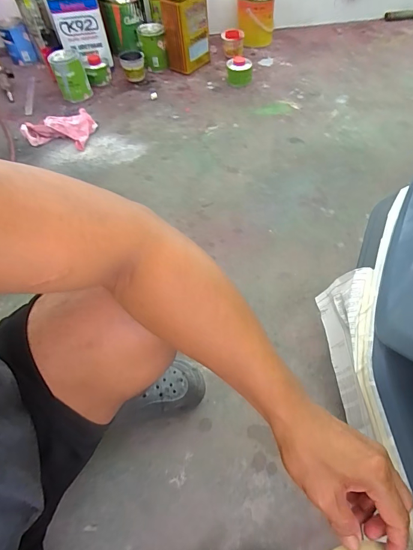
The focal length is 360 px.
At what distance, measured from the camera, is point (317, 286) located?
2.731 feet

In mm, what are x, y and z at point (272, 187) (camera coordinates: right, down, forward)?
(201, -250, 1062)

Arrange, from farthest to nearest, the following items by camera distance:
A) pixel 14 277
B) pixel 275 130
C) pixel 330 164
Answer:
pixel 275 130
pixel 330 164
pixel 14 277

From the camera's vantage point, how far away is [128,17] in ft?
4.83

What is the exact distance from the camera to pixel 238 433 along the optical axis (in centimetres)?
65.4

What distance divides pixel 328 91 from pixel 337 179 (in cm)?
48.4

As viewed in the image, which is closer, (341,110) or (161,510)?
(161,510)

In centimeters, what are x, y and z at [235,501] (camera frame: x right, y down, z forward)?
(5.1, 39.4, 58.4)

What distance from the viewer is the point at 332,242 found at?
0.92 meters

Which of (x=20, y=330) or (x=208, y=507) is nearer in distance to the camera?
(x=20, y=330)

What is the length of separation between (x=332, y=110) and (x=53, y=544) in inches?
56.43

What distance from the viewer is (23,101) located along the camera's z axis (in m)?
1.48

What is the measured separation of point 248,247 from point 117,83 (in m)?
0.97

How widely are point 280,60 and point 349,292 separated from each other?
129.0 cm

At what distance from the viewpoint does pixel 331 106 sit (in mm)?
1309

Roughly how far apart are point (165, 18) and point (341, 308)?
4.521ft

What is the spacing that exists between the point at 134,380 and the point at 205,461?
0.33 meters

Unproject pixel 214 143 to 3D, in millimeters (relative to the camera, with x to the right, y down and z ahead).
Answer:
(35, -420, 1214)

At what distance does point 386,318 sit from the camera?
50.8 cm

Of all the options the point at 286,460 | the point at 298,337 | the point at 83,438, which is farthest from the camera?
the point at 298,337

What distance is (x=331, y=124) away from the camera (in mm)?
1228

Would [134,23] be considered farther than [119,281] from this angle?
Yes

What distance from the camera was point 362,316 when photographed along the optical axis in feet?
1.85
